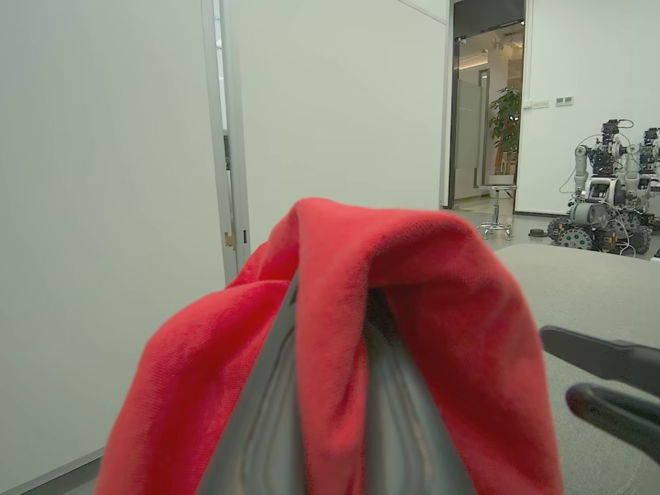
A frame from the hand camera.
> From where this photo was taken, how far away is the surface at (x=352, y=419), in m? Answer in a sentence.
The z-distance from the camera to the surface at (x=352, y=419) is 0.061 meters.
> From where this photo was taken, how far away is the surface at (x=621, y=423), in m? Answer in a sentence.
The z-distance from the camera to the surface at (x=621, y=423) is 0.137 meters.
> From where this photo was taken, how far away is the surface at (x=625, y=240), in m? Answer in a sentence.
The z-distance from the camera to the surface at (x=625, y=240) is 2.376 meters.
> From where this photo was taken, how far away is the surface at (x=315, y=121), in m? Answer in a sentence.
The z-distance from the camera to the surface at (x=315, y=121) is 0.972 meters.
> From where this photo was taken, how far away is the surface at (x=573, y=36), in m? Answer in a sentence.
The z-distance from the camera to the surface at (x=573, y=36) is 3.303 meters.
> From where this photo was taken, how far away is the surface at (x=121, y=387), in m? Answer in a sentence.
The z-distance from the camera to the surface at (x=121, y=387) is 0.720 meters.
